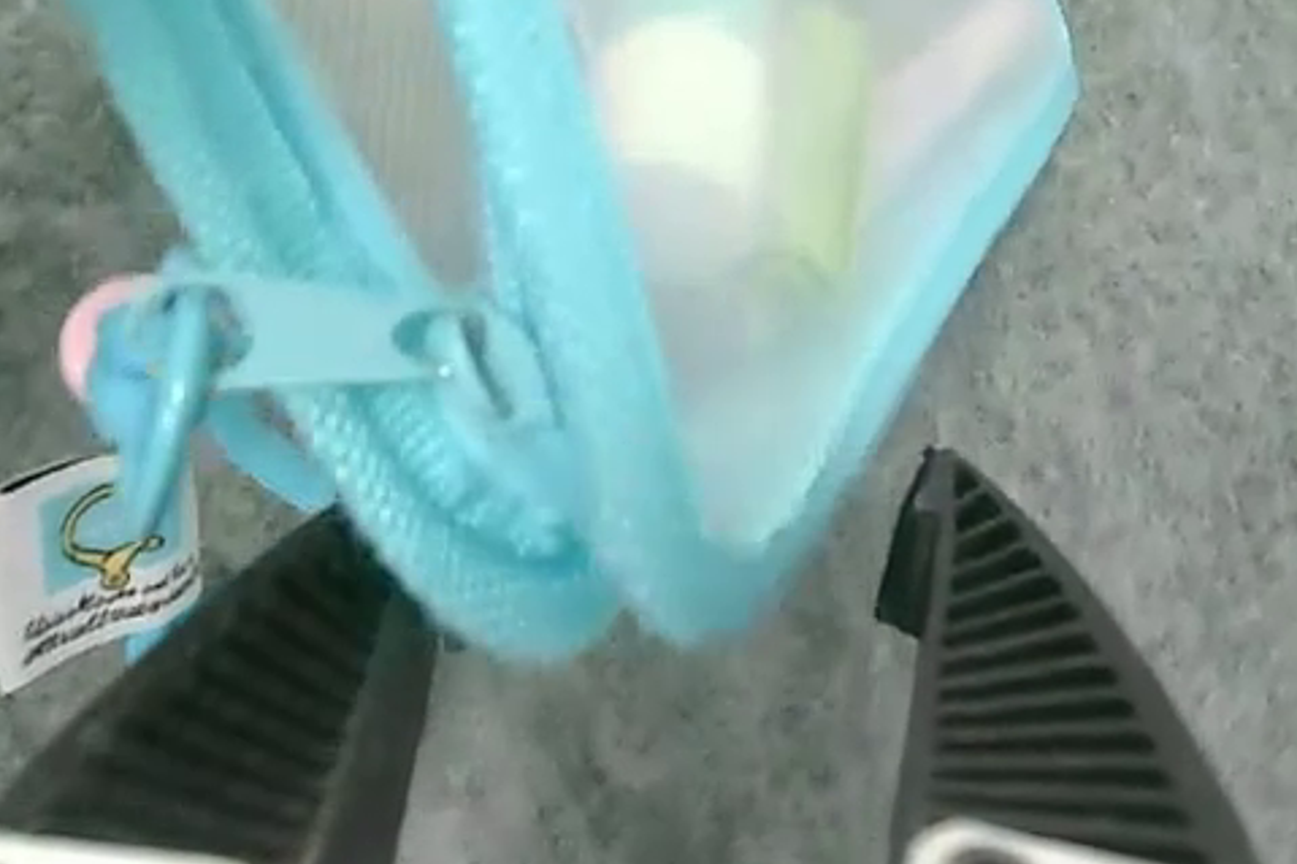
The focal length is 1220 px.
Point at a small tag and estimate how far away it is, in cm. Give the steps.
Location: (77, 580)
Opposite edges: (73, 460), (103, 642)
Span in the image = √((103 - 73)² + (642 - 460)²) = 184 px
True span ≈ 2.8 cm
Depth = focal length × true span / span in the image = 1220 × 2.8 / 184 = 18.6 cm
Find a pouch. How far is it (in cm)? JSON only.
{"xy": [534, 166], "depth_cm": 10.2}
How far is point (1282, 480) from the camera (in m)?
0.265
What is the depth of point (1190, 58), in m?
0.277
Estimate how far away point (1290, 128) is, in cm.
28.3
